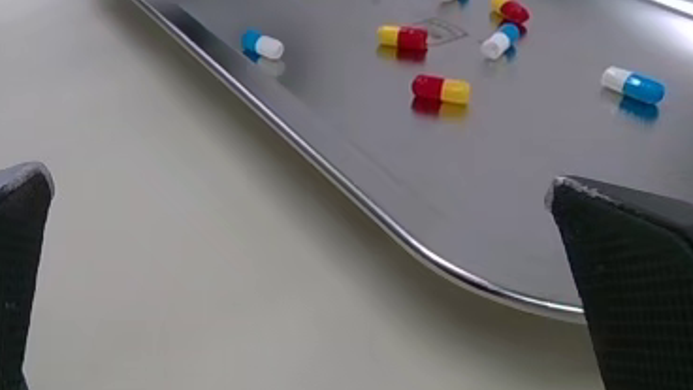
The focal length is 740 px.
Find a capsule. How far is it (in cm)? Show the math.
Pixel: (620, 81)
Edge pixels: (603, 75), (662, 95)
Size in the image = sqrt((662 - 603)^2 + (95 - 75)^2) = 62 px
Real size ≈ 1.9 cm
Distance = focal length * real size / size in the image = 740 * 1.9 / 62 = 22.7 cm
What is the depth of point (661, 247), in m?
0.077
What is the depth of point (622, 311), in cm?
8.5
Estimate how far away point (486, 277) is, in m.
0.137
